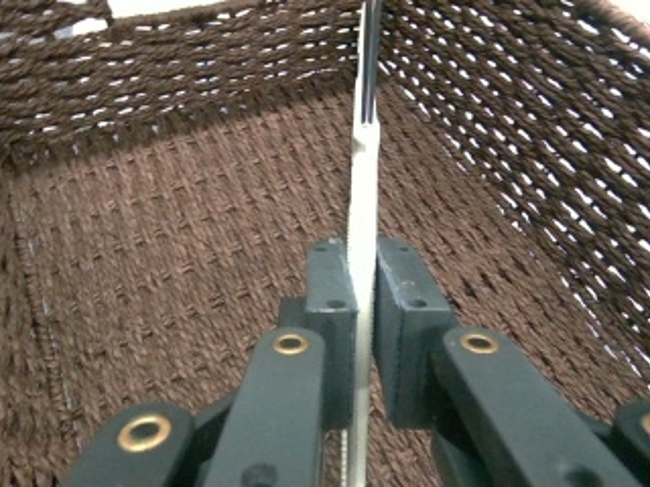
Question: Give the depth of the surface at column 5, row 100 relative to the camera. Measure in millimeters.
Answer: approx. 215 mm

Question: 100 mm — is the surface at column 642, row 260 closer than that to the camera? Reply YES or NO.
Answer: NO

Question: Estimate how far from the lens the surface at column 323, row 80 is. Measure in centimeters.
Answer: approx. 30.3 cm

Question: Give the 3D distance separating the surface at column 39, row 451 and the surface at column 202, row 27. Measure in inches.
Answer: approx. 8.4 in

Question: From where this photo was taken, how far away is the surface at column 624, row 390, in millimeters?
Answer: approx. 209 mm

